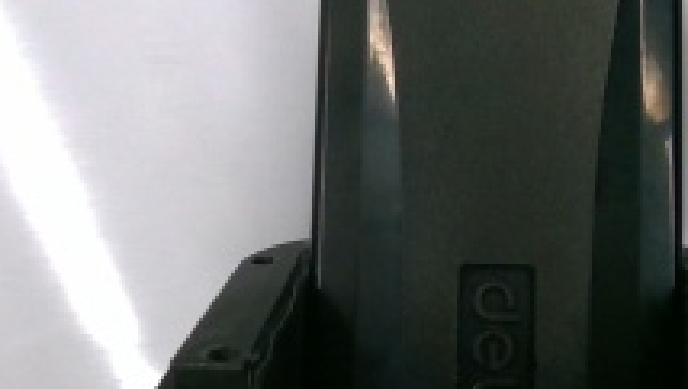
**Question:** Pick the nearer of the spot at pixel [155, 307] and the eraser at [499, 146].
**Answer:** the eraser at [499, 146]

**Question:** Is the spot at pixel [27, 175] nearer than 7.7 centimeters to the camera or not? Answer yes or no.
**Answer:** no

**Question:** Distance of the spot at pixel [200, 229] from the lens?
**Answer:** 12.3 centimeters

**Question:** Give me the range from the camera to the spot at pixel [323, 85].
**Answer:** 8.2 centimeters

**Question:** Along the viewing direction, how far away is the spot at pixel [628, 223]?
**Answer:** 7.5 centimeters

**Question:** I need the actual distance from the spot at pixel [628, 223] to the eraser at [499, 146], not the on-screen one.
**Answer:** 1.7 centimeters

